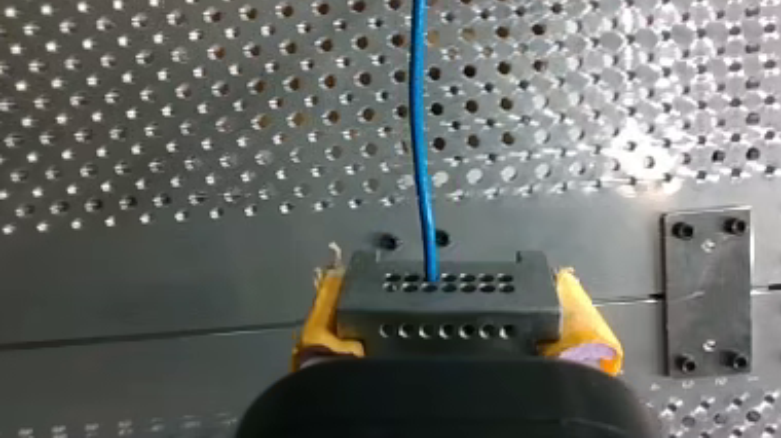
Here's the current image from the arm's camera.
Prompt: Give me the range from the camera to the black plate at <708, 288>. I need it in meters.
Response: Depth: 0.362 meters.

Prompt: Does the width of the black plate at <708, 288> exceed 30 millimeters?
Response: Yes

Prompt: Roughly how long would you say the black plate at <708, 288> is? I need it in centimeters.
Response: around 9.8 centimeters

